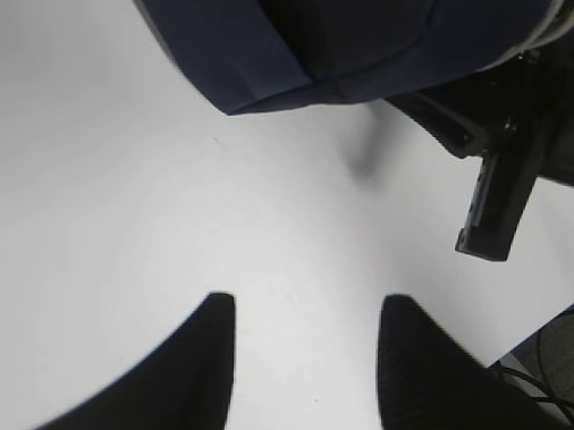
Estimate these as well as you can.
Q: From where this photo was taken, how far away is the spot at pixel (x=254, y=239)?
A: About 13.1 inches.
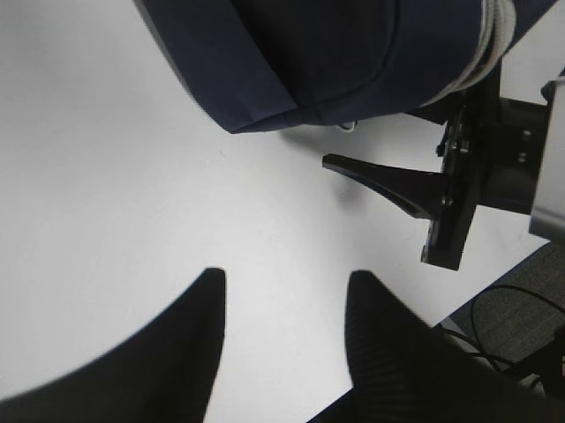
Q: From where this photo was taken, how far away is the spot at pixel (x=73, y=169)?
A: About 11.7 inches.
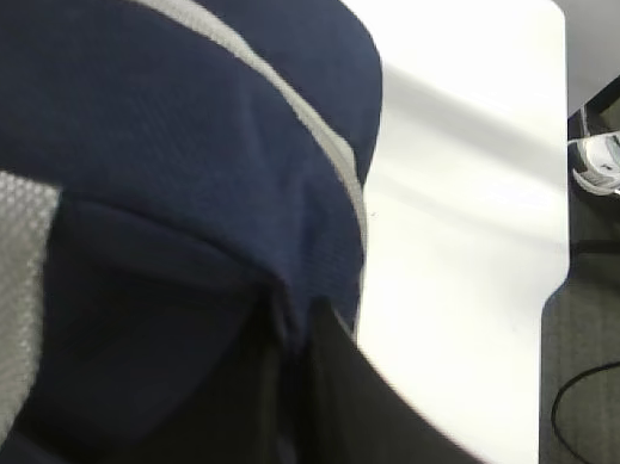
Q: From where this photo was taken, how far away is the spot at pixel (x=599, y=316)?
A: About 61.8 inches.
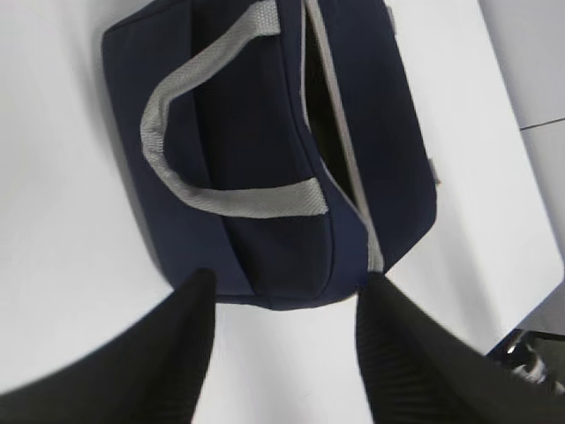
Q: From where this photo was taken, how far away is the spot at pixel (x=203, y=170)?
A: About 10.9 inches.
